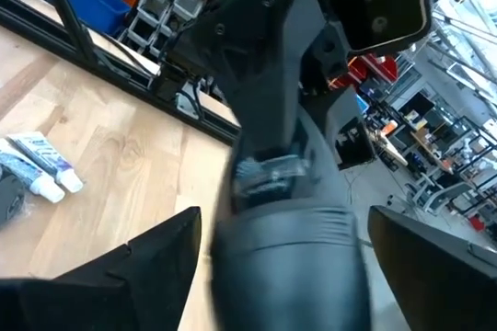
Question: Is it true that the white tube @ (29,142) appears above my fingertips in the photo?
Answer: Yes

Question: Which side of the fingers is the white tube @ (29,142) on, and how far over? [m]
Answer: Left 0.277 metres

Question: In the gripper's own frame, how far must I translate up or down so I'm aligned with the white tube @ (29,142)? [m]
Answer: Down 0.038 metres

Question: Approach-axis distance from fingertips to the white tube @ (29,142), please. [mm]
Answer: 238 millimetres

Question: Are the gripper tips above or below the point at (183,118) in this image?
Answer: Below

